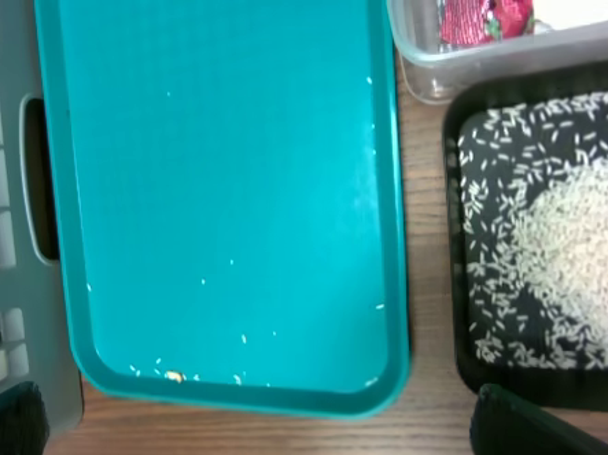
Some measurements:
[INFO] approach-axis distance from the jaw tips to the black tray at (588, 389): 13.7 centimeters
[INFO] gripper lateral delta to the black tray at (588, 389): 20.0 centimeters to the right
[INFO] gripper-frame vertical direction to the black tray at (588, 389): down
